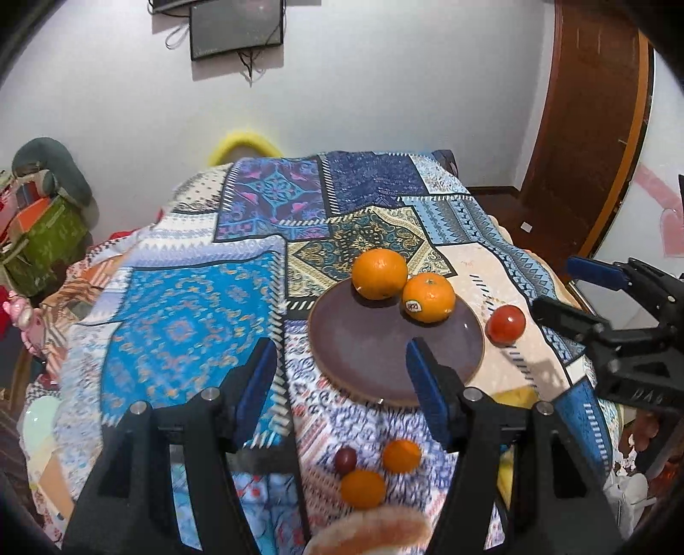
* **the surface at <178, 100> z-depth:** 31.6 in
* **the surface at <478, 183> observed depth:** 68.6 in
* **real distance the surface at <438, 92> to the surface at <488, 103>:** 17.4 in
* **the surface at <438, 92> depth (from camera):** 45.3 in
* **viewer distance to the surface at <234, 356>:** 10.1 in
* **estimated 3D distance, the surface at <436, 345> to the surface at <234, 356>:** 8.7 in
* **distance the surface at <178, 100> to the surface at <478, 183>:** 78.9 in
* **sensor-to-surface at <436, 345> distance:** 10.7 in
